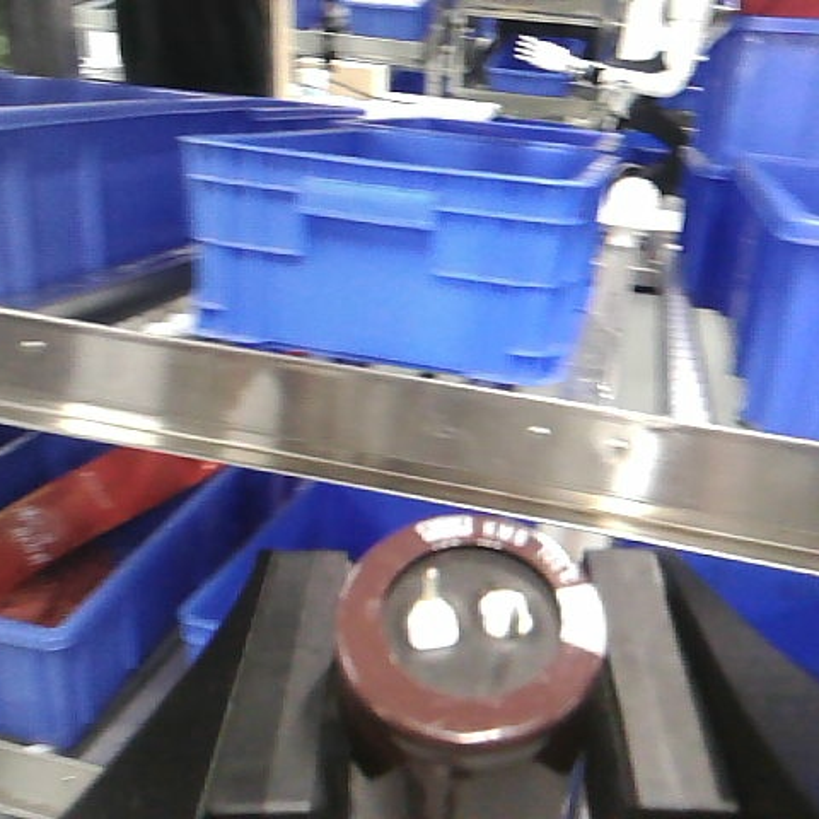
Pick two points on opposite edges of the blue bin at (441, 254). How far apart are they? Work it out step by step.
Actual span ≈ 31.9 cm
Edge pixels: (193, 230), (590, 269)
Apparent span = √((590 - 193)² + (269 - 230)²) = 399 px
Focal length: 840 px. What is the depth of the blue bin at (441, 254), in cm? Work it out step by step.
Distance from the camera = focal length × actual span / apparent span = 840 × 31.9 / 399 = 67.2 cm
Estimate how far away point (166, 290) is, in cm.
86.0
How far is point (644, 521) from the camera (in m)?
0.615
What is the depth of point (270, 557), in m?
0.105
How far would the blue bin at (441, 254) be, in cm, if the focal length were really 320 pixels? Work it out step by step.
Distance from the camera = focal length × actual span / apparent span = 320 × 31.9 / 399 = 25.6 cm
